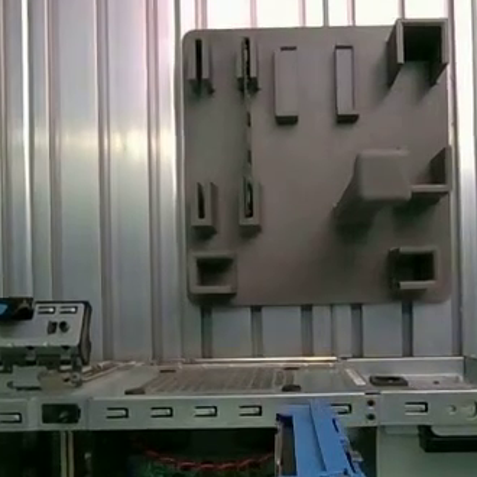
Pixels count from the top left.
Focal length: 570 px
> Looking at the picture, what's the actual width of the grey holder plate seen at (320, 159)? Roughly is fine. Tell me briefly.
Best guess: 20 cm.
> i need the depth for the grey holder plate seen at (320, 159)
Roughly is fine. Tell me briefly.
44 cm, roughly.
